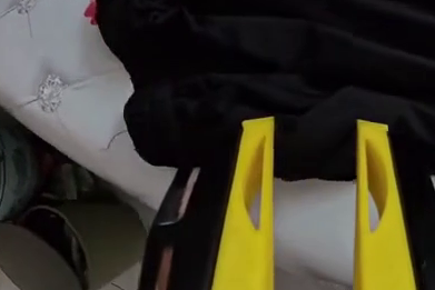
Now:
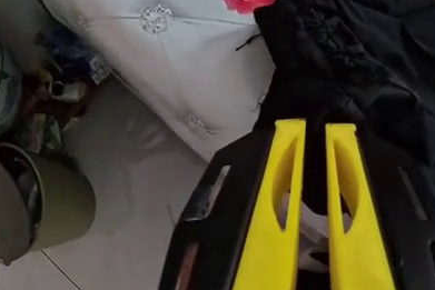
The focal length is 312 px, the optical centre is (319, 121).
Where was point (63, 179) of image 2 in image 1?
[106, 215]
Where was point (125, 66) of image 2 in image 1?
[53, 146]
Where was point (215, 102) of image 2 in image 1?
[130, 169]
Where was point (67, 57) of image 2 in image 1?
hidden
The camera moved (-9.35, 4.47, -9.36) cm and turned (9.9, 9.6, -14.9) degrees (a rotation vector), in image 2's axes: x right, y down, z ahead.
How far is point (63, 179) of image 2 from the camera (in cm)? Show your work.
Same point in image 1: (106, 215)
Lens distortion: too large to triangulate
Depth ~ 65.8 cm
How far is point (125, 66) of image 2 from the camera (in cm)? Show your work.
Same point in image 1: (53, 146)
Lens distortion: too large to triangulate
Depth ~ 27.9 cm
